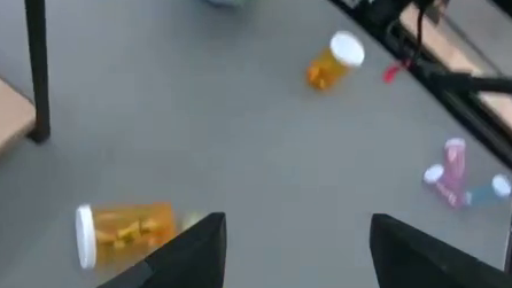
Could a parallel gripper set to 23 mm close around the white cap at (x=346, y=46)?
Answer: No
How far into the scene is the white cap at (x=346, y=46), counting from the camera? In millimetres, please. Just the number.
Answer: 438
